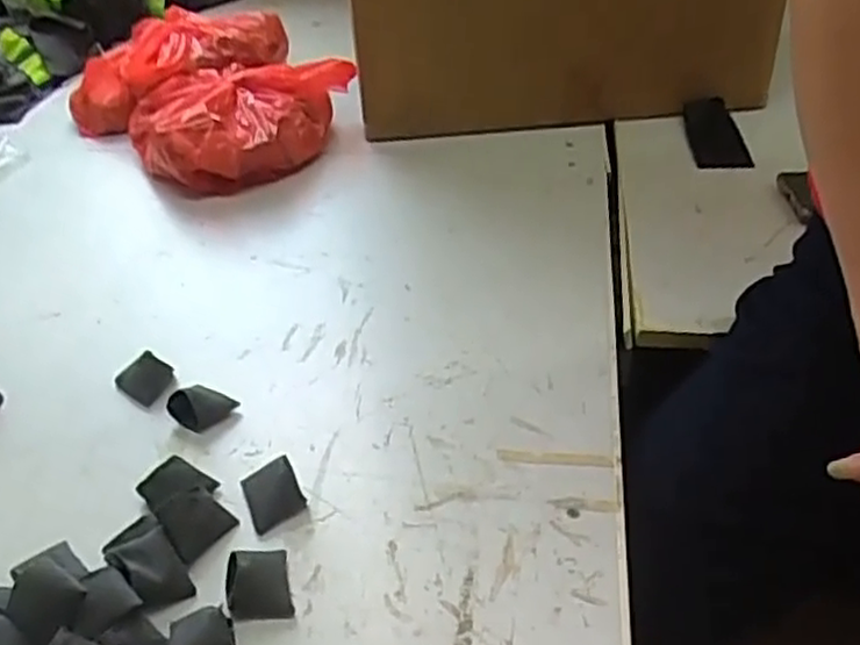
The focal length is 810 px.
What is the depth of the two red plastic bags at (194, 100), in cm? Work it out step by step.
Opposite edges: (75, 89), (347, 89)
Real size ≈ 31.0 cm
Size in the image = 347 - 75 = 272 px
Distance from the camera = focal length · real size / size in the image = 810 · 31.0 / 272 = 92.3 cm
